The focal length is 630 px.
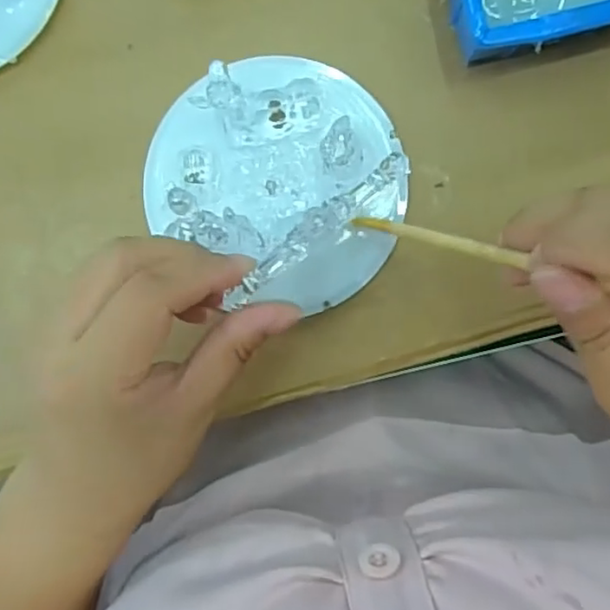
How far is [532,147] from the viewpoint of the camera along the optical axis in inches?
12.43

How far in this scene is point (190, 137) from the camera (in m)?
0.304

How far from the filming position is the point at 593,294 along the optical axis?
0.183 meters

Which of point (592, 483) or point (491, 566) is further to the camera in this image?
point (592, 483)

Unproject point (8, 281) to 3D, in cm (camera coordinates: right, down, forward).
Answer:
(-16.3, -1.4, 34.5)

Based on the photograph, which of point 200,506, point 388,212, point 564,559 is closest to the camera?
point 564,559

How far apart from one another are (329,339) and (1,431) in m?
0.184

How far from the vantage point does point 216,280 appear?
0.713 ft

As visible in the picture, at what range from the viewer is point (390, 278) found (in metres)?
0.317

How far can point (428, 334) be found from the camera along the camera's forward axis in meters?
0.321

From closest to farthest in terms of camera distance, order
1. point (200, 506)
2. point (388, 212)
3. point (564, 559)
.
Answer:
point (564, 559) < point (388, 212) < point (200, 506)

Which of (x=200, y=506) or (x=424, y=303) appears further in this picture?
(x=200, y=506)

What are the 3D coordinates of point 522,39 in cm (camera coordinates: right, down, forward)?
(9.4, -11.5, 26.2)

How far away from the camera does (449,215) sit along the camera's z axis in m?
0.317

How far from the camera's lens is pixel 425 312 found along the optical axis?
1.045 ft

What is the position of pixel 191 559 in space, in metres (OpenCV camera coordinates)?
(-0.045, 0.100, 0.259)

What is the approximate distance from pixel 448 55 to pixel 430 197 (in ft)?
0.242

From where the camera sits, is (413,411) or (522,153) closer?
(522,153)

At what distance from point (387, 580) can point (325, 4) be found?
26.7 centimetres

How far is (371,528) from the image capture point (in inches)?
9.94

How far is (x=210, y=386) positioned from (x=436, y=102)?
0.619 ft

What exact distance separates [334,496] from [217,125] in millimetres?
198
